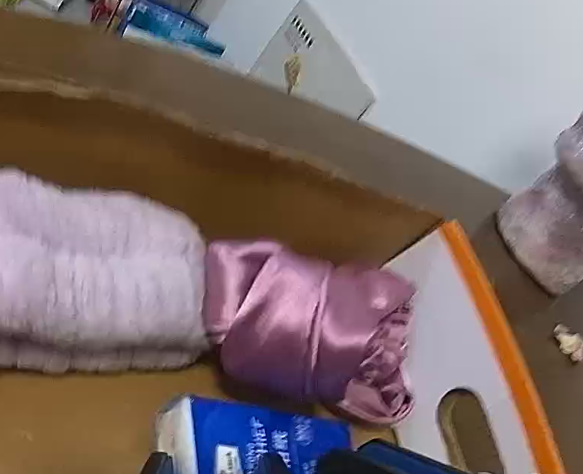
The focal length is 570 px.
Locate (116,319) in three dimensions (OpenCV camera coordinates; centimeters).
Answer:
(-5.2, 2.4, 16.0)

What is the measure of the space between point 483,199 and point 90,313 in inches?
19.28

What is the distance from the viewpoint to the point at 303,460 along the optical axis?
17.5cm

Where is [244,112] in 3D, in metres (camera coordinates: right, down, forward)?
(-0.030, -0.084, 0.371)

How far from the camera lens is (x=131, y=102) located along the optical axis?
18.2cm

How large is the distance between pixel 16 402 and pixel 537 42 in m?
0.897

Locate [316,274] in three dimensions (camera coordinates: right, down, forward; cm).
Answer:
(0.8, 1.2, 18.4)

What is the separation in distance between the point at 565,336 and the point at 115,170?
417mm

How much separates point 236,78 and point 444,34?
2.308 feet

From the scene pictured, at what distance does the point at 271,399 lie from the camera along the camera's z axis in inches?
8.68

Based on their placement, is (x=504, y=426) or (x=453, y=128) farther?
(x=453, y=128)

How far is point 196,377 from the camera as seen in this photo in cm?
20.6

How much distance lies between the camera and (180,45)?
1.490 meters

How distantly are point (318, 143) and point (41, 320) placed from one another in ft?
0.943

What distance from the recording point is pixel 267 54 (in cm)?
137.4

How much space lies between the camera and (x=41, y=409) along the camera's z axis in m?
0.161

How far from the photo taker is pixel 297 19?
1.303 m

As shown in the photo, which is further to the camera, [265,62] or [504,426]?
[265,62]

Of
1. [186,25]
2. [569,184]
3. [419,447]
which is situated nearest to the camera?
[419,447]

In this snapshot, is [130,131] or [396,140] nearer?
[130,131]

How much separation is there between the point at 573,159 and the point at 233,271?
405 millimetres

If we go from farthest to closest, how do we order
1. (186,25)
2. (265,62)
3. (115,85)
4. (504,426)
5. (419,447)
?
(186,25) → (265,62) → (115,85) → (419,447) → (504,426)

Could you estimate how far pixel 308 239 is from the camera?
25.9cm
